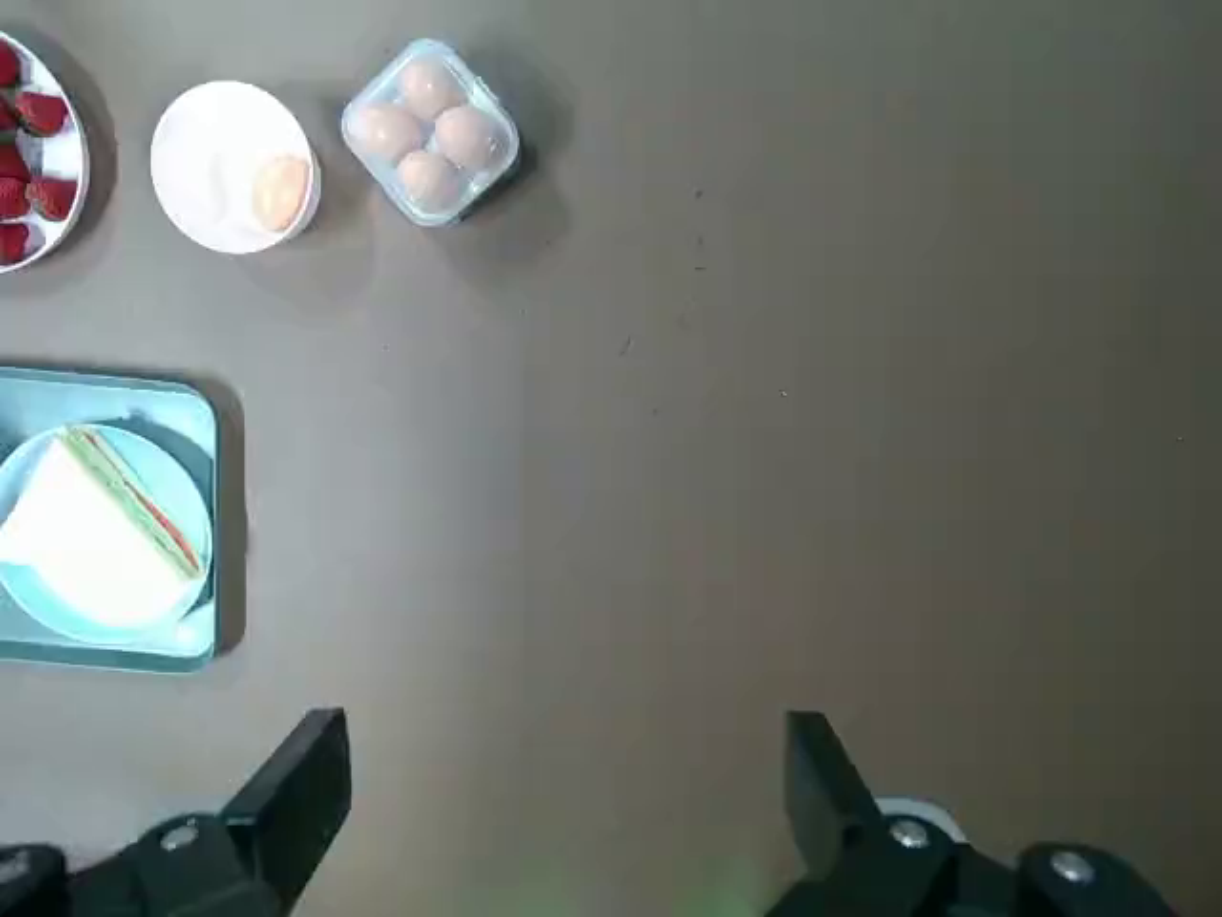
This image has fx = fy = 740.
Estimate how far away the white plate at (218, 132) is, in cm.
51.5
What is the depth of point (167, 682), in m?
0.645
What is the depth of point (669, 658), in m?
0.632
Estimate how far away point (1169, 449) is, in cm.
59.3
